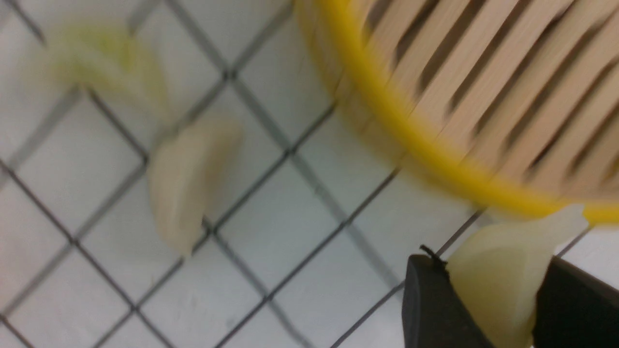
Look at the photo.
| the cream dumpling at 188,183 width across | 3.0 centimetres |
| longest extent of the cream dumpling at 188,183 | 5.9 centimetres |
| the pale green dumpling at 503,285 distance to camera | 11.0 centimetres |
